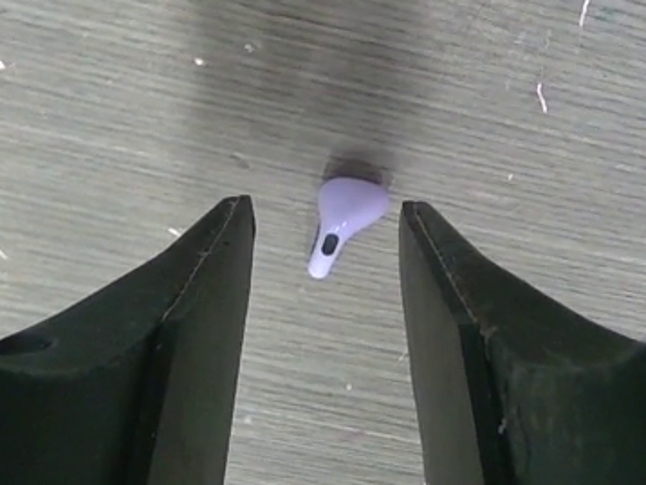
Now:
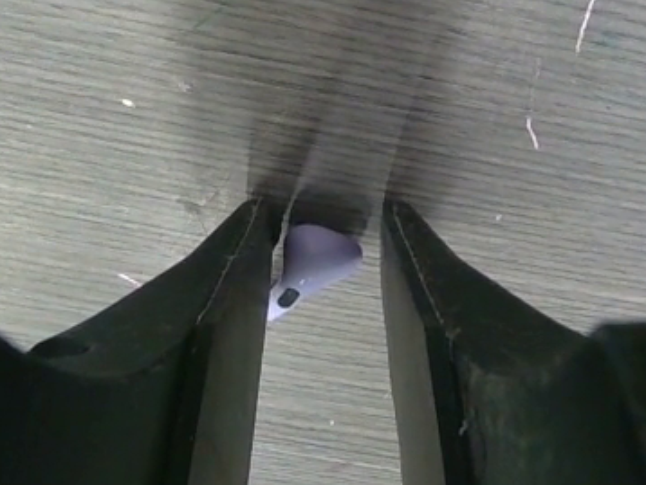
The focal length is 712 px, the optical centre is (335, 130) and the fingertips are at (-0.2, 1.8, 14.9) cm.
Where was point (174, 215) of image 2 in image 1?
[225, 170]
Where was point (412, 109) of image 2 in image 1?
[441, 73]
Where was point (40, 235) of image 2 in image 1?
[103, 188]
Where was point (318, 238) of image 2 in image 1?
[354, 190]
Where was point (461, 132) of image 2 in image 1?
[481, 95]
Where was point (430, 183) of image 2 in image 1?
[453, 142]
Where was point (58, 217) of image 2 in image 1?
[122, 170]
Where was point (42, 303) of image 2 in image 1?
[93, 258]
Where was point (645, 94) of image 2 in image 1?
[635, 64]
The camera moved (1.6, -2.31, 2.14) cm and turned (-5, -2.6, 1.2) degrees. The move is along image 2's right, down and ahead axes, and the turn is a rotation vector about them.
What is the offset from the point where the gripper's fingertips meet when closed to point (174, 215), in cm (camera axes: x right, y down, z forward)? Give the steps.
Match in image 1: (225, 170)
Lens distortion: small
Corrected for the turn = (225, 170) rotated by (5, 2.6, -1.2) degrees = (258, 110)
Parallax in y = 110 - 215 = -105 px
Pixels from centre = 110 - 130 = -20 px
Depth = (focal length · move down - pixels from centre · move ahead) / parallax = (712 · (-2.31) - (-20) · 2.14) / (-105) = (-1644.72 - (-42.8)) / (-105) = -1601.92 / (-105) = 15.3 cm
Right of the camera = (x - centre x) · depth / focal length = (174 - 335) · 15.3 / 712 = -3.5 cm
Down from the camera = (y - centre y) · depth / focal length = (215 - 130) · 15.3 / 712 = 1.8 cm
Offset = (right, down, depth) - fingertips = (-3.5, 1.8, 15.3) - (-0.2, 1.8, 14.9) = (-3.3, 0.0, 0.4) cm
Between the fingers? maybe
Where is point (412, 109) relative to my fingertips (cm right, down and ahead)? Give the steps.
Match in image 1: (441, 73)
Lens distortion: small
Corrected for the turn = (441, 73) rotated by (5, 2.6, -1.2) degrees = (474, 7)
Parallax in y = 7 - 109 = -102 px
Pixels from centre = 7 - 130 = -123 px
Depth = (focal length · move down - pixels from centre · move ahead) / parallax = (712 · (-2.31) - (-123) · 2.14) / (-102) = (-1644.72 - (-263.22)) / (-102) = -1381.5 / (-102) = 13.5 cm
Right of the camera = (x - centre x) · depth / focal length = (412 - 335) · 13.5 / 712 = 1.5 cm
Down from the camera = (y - centre y) · depth / focal length = (109 - 130) · 13.5 / 712 = -0.4 cm
Offset = (right, down, depth) - fingertips = (1.5, -0.4, 13.5) - (-0.2, 1.8, 14.9) = (1.7, -2.2, -1.4) cm
Between the fingers? no
